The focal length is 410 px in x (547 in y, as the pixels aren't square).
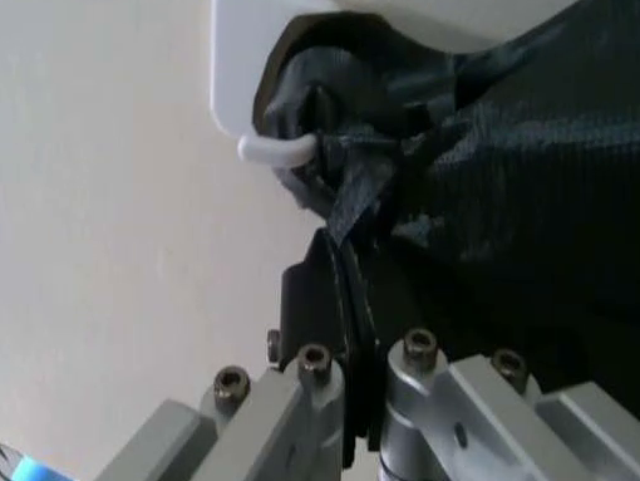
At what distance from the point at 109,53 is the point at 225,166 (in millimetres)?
61

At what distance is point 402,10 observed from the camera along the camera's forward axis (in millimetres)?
138

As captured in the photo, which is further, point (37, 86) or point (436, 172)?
point (37, 86)

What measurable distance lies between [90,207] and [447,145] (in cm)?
20.0

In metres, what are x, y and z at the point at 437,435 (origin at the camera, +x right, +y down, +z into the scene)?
(0.025, 0.031, 0.089)

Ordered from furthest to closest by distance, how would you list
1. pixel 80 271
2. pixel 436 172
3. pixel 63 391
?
pixel 63 391
pixel 80 271
pixel 436 172

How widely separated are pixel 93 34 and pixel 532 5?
0.546 feet

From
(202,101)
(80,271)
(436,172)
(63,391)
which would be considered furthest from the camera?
(63,391)

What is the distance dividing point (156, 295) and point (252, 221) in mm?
95

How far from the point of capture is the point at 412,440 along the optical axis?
9.7 cm

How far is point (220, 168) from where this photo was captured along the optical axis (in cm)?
18.8

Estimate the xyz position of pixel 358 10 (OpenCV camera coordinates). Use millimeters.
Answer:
(13, -59, 141)

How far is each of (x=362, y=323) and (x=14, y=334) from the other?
1.204 feet

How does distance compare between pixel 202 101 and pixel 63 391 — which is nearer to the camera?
pixel 202 101

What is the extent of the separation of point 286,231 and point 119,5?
0.332 feet

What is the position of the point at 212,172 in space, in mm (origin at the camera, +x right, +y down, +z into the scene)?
(-51, -24, 190)

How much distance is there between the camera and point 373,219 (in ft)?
0.42

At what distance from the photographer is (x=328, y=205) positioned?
14.0 centimetres

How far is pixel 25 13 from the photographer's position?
0.17 metres

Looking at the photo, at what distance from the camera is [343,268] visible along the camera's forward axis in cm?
12.6

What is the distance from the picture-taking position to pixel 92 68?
17.6cm

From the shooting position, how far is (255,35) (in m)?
0.15
